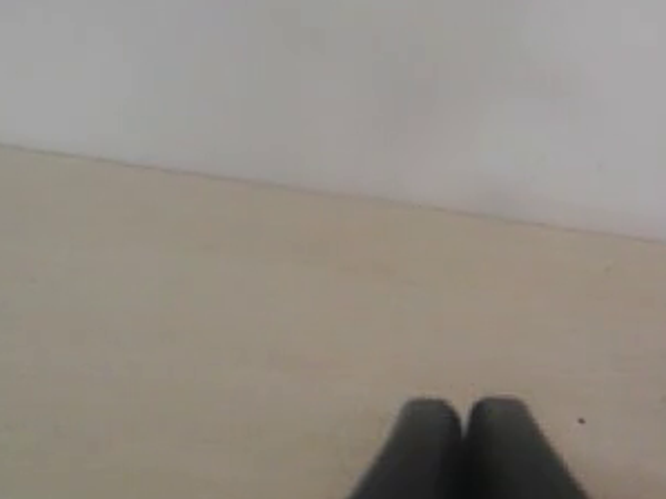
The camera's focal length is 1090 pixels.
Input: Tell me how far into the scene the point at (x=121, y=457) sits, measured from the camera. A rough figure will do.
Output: 16 inches
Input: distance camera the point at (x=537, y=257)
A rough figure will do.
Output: 22 inches
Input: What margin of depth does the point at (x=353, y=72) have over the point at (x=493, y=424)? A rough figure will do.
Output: 18 inches
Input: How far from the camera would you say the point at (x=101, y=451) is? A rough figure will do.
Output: 16 inches
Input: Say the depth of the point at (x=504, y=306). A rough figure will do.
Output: 20 inches
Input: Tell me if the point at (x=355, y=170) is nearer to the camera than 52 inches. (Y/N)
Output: Y
